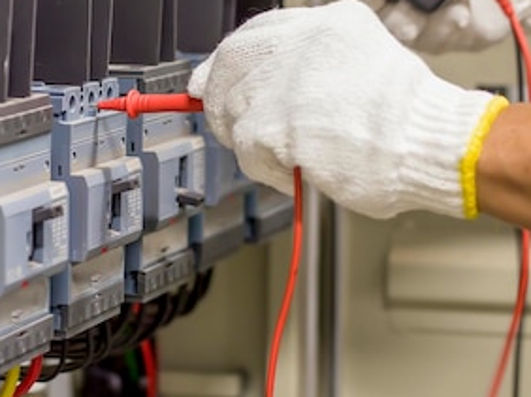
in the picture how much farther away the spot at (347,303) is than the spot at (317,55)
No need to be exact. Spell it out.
fifty-five centimetres
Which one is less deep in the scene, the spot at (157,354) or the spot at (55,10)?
the spot at (55,10)
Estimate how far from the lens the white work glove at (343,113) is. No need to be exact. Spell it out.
one hundred fifty-seven centimetres
